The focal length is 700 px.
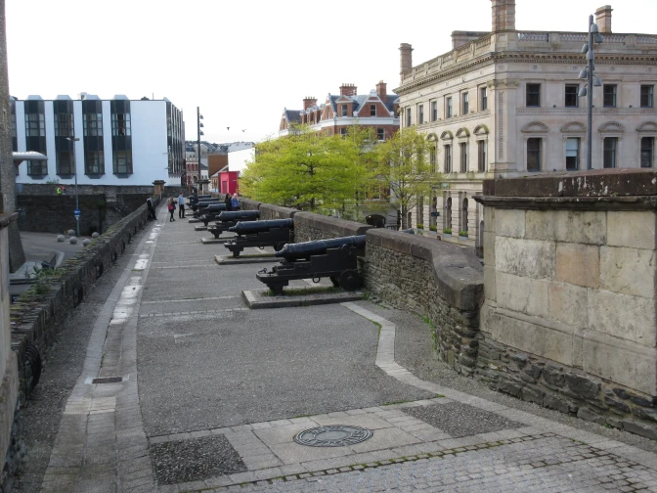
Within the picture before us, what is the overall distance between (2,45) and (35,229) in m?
24.6

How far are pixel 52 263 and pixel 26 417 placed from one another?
116 feet

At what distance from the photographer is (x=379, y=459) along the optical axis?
5.56 m

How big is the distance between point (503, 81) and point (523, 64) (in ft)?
5.57

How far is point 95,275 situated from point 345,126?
5755 centimetres

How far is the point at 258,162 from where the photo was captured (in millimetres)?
42630

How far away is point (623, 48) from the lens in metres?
44.2

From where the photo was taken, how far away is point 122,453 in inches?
234

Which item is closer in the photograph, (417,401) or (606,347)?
(606,347)

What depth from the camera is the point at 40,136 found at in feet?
262

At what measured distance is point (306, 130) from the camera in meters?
45.4

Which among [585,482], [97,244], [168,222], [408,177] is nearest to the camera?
[585,482]

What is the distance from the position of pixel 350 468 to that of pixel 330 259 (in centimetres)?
911

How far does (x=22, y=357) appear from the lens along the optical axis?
23.2 feet

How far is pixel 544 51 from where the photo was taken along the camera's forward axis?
43317 millimetres

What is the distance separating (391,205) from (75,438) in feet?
149

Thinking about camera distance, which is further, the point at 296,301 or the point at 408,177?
the point at 408,177

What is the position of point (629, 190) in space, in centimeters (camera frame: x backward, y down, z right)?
(-586, -47, 253)

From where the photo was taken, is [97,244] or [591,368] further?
[97,244]

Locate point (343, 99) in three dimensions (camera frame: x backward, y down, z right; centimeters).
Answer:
(-7228, -1524, 157)

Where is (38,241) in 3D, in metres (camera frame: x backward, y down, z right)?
(-54.02, -0.42, -22.33)

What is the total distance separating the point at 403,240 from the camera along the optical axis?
40.7 ft

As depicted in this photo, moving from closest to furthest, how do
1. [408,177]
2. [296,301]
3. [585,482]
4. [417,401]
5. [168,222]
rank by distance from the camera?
[585,482], [417,401], [296,301], [168,222], [408,177]
